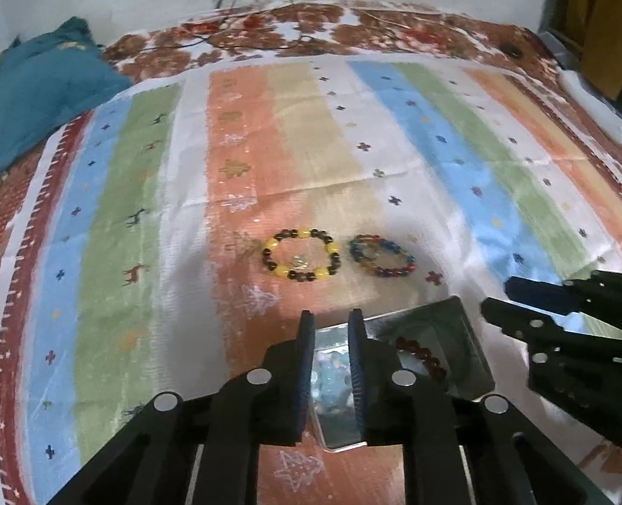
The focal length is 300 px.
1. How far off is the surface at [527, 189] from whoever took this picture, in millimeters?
That's 396 mm.
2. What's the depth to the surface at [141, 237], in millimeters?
It's about 332 mm away.
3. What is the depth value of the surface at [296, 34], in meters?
Looks like 0.666 m.
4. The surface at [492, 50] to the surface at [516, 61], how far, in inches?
I get 4.1 in.
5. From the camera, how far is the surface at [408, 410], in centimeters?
That's 7.1 cm.
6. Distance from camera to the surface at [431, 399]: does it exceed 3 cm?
Yes
